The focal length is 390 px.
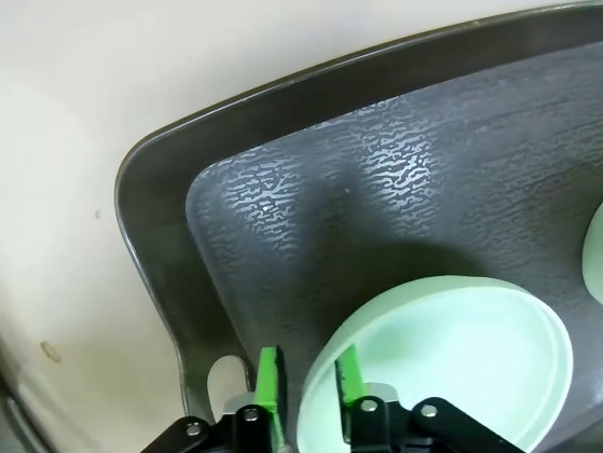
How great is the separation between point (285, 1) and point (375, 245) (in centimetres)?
10.8

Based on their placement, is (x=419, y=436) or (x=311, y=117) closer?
(x=419, y=436)

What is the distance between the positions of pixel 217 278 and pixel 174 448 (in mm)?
86

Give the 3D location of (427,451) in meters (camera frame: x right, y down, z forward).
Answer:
(0.033, 0.057, 0.085)

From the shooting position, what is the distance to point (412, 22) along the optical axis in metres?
0.144

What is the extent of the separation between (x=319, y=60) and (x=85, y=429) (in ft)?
0.758

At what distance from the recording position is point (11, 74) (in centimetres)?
13.3

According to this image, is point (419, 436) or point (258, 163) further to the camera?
point (258, 163)

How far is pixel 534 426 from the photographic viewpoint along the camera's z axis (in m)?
0.153

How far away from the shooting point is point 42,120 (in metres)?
0.141

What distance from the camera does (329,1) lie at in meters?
0.139

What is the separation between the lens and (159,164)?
0.488 feet

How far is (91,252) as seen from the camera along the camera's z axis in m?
0.158

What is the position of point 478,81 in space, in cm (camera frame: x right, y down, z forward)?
(7.7, -6.2, 15.0)

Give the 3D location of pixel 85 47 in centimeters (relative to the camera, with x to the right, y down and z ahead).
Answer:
(-9.0, -7.5, 13.5)

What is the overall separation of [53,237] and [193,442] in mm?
120

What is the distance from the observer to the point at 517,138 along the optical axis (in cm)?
15.8

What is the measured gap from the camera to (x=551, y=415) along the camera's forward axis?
0.487ft

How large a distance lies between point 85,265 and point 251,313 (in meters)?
0.080

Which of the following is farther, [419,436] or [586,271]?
[586,271]

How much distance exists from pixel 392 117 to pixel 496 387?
0.136m
